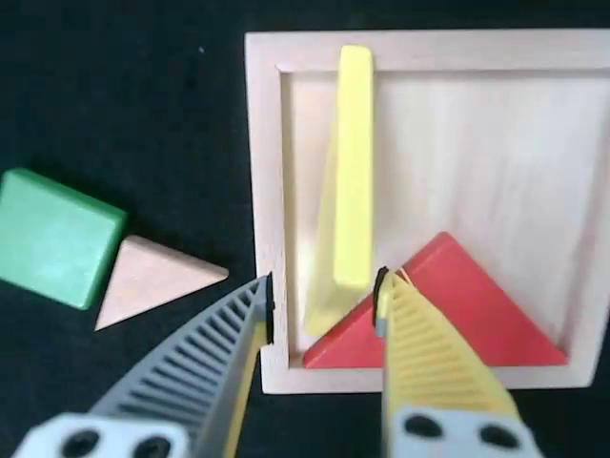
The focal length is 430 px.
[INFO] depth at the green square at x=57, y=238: 13.8 centimetres.
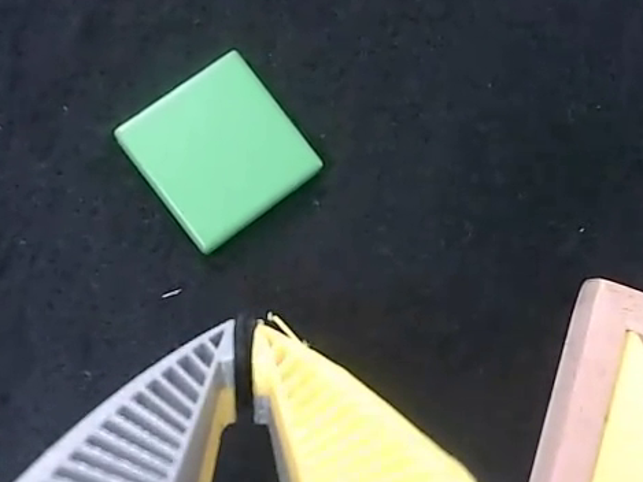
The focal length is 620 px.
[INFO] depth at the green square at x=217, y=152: 14.3 centimetres.
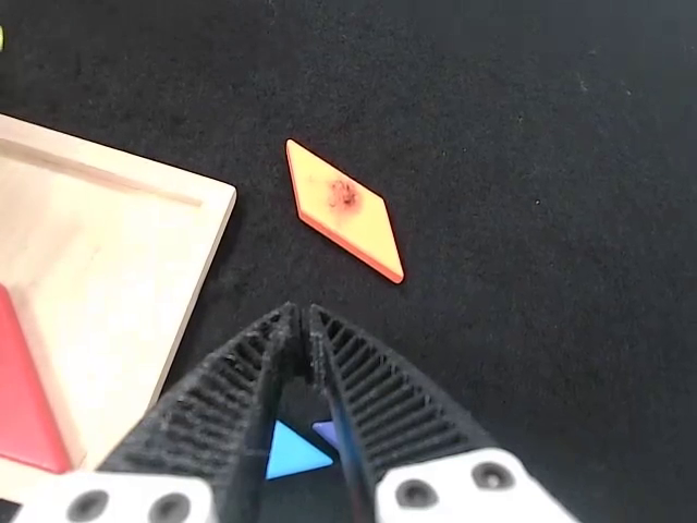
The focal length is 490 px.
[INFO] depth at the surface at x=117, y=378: 16.6 centimetres.
